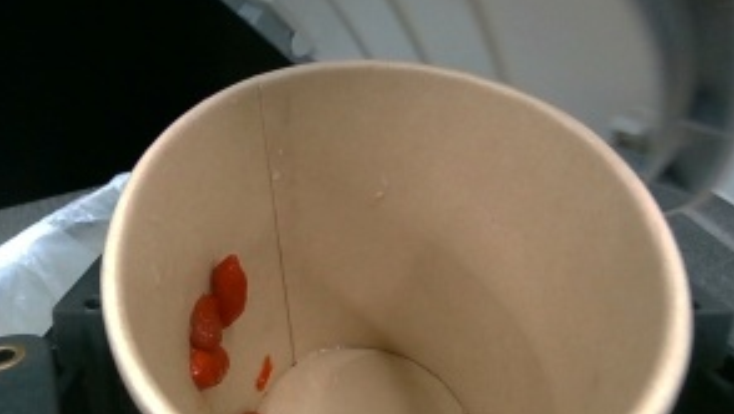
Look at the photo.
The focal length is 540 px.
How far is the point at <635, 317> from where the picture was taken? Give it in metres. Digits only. 0.077
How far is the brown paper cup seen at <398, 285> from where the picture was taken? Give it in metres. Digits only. 0.151
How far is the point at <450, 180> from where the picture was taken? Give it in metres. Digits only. 0.115
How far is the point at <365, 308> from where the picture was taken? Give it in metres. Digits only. 0.161
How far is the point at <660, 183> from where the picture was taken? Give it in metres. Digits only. 0.147
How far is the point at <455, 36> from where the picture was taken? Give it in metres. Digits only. 0.162
